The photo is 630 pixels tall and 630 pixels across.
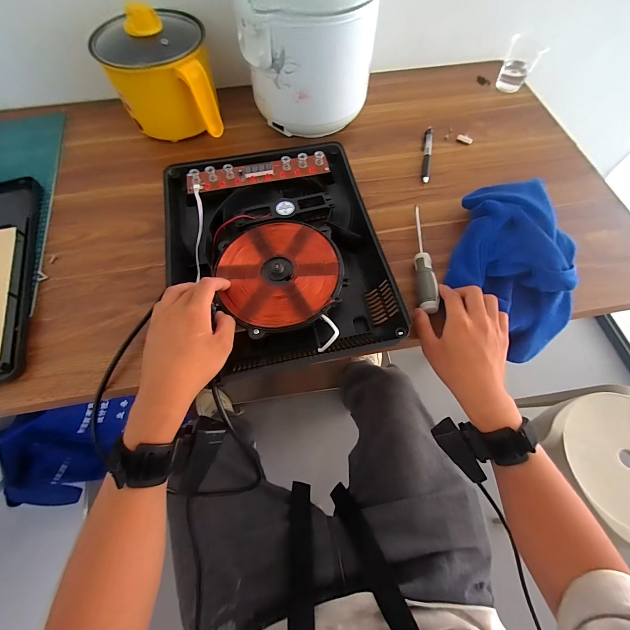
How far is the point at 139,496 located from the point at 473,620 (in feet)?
1.456

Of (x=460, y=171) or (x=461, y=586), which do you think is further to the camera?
(x=460, y=171)

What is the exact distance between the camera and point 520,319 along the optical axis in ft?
1.320

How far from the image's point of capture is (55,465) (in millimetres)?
755

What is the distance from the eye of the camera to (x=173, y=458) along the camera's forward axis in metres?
0.287

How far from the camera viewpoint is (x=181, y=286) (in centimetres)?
34.4

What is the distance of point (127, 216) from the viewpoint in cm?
48.1

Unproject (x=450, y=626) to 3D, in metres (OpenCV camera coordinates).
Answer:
(0.158, 0.364, 0.354)

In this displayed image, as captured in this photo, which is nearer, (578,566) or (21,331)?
(578,566)

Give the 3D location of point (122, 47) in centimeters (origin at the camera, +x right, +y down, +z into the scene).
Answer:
(-29.7, -41.3, 46.7)

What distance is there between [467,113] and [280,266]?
1.739ft

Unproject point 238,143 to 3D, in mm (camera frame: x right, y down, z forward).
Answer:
(-147, -328, 578)

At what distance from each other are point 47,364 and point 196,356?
0.242m

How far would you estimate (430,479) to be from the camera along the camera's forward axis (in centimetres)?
47.4

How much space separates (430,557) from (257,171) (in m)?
0.590

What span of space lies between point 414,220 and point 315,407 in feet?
2.339

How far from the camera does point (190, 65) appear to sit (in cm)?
44.9

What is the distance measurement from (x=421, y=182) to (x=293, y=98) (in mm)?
248

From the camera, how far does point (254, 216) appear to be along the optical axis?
0.422 meters

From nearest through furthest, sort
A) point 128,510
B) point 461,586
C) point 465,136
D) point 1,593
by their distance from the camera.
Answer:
point 128,510 < point 461,586 < point 465,136 < point 1,593

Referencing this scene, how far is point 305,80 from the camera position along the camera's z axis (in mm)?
461

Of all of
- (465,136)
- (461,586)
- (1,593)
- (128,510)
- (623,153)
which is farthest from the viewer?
(623,153)
